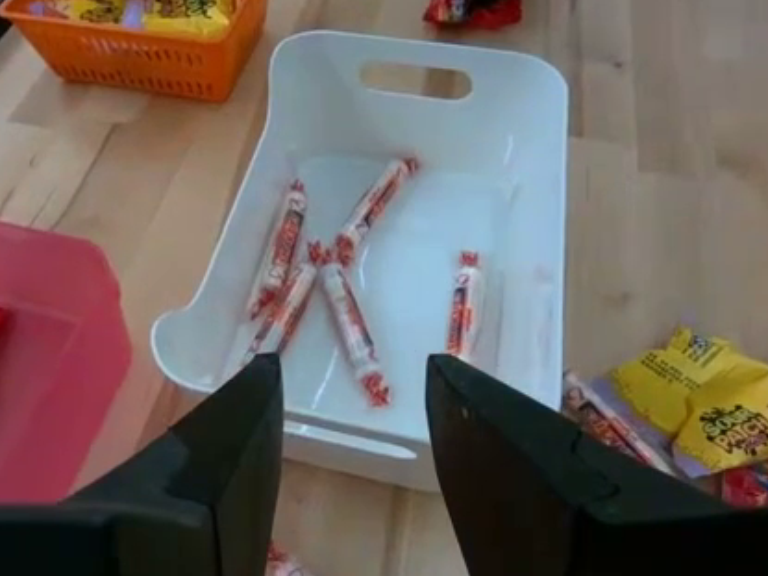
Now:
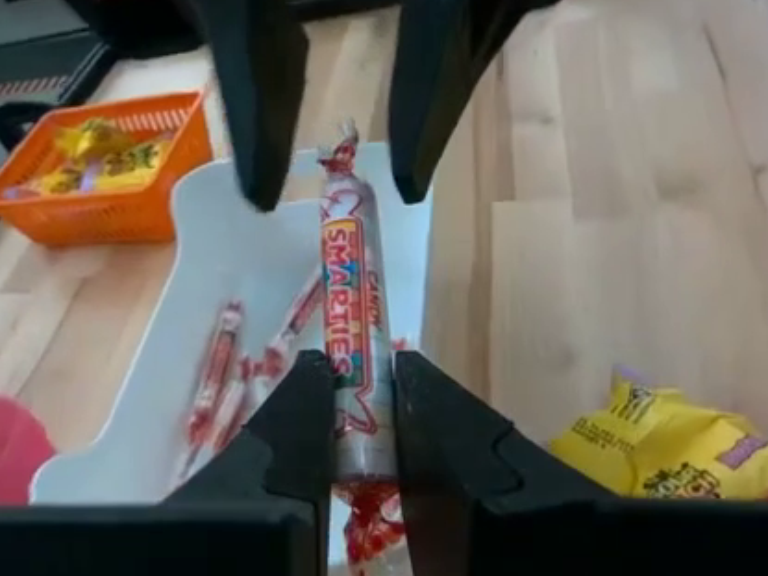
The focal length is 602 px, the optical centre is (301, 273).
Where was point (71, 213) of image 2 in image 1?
[110, 48]
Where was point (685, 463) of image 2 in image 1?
[739, 405]
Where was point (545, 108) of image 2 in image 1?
[616, 51]
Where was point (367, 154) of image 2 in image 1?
[489, 60]
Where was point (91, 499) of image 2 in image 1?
[188, 359]
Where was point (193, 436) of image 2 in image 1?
[259, 310]
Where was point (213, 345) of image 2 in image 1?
[279, 223]
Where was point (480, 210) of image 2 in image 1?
hidden
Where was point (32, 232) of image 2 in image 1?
[53, 59]
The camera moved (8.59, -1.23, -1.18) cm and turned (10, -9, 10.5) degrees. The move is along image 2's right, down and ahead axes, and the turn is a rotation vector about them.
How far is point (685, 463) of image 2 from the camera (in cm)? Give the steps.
Same point in image 1: (739, 405)
Lens distortion: small
Without the rotation = (739, 405) rotated by (-10, 9, -10.5) degrees = (963, 439)
Parallax in x = 963 - 685 = 278 px
Pixels from centre = 963 - 301 = 662 px
Depth = (focal length * move right - pixels from centre * move ahead) / parallax = (602 * 8.59 - 662 * (-1.18)) / 278 = (5171.18 - (-781.16)) / 278 = 5952.34 / 278 = 21.4 cm
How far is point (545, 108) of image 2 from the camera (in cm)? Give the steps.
Same point in image 1: (616, 51)
Lens distortion: small
Without the rotation = (616, 51) rotated by (-10, 9, -10.5) degrees = (685, 86)
Parallax in x = 685 - 545 = 140 px
Pixels from centre = 685 - 301 = 384 px
Depth = (focal length * move right - pixels from centre * move ahead) / parallax = (602 * 8.59 - 384 * (-1.18)) / 140 = (5171.18 - (-453.12)) / 140 = 5624.3 / 140 = 40.2 cm
